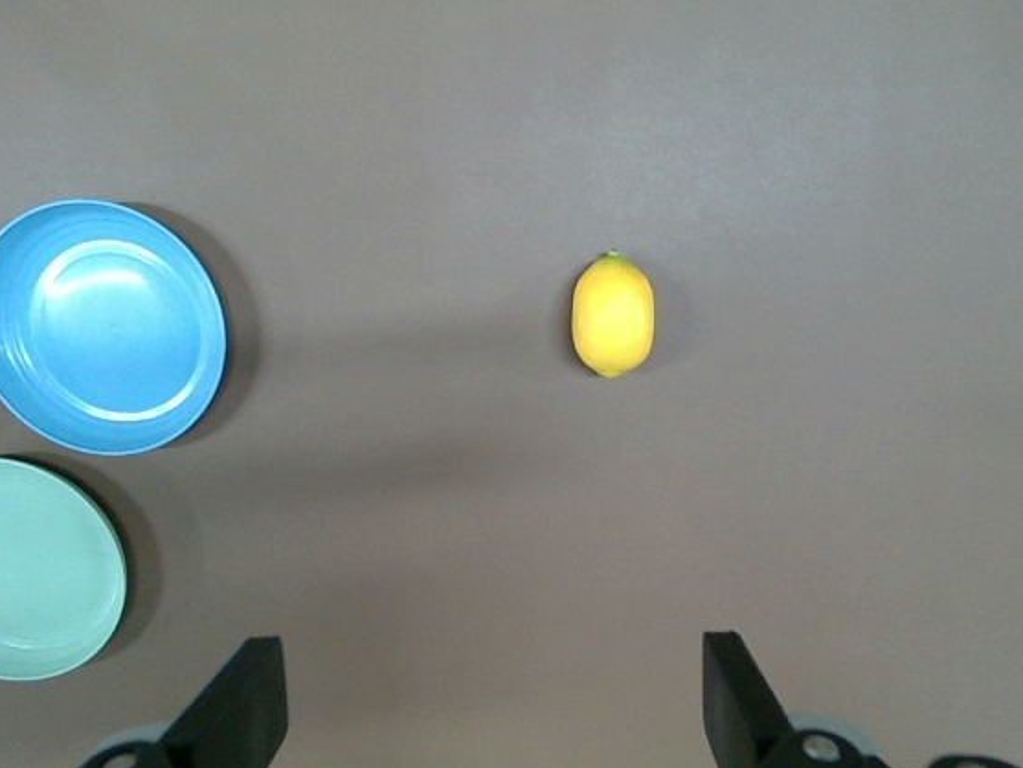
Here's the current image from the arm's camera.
What's the depth to the lemon at (616,313) (centimetres)? Round it.
Answer:
50
From this vantage point, how far off is the blue plate at (96,324) (centimetres)? Round it.
Answer:
55
The lemon at (616,313) — how long is it (centimetres)? Round it.
Answer:
9
Across, is the lemon at (616,313) bigger than 12 cm?
Answer:
No.
How far apart, point to point, are the lemon at (616,313) and the blue plate at (96,324) (centimetres)? Round it.
Answer:
41
